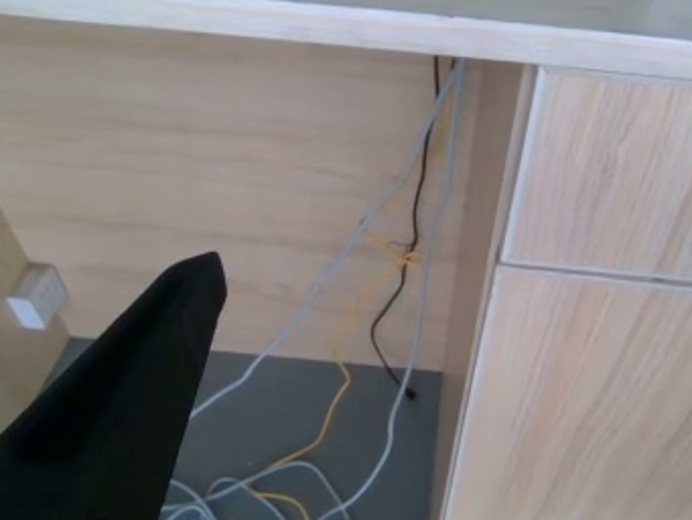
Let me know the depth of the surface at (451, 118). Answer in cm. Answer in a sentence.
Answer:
The surface at (451, 118) appears at a camera distance of 92.7 cm.
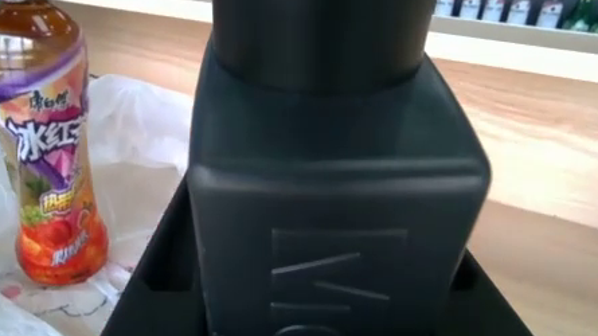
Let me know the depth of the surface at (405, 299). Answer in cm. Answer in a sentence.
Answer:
The surface at (405, 299) appears at a camera distance of 6.5 cm.
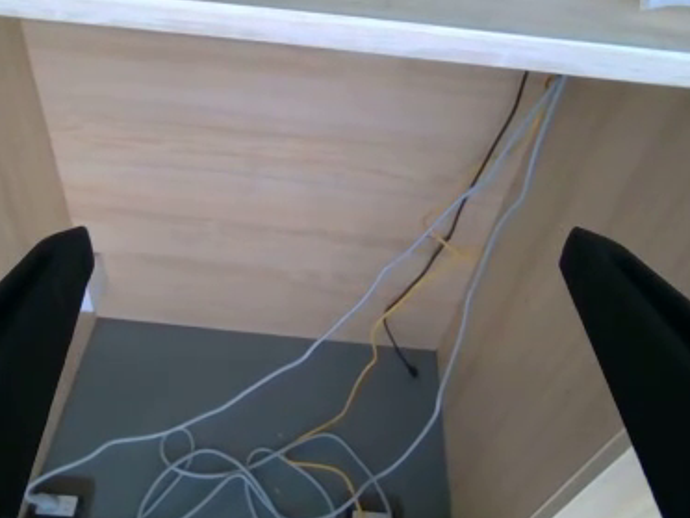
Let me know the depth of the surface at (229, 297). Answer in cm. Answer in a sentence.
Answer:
The surface at (229, 297) appears at a camera distance of 128.9 cm.
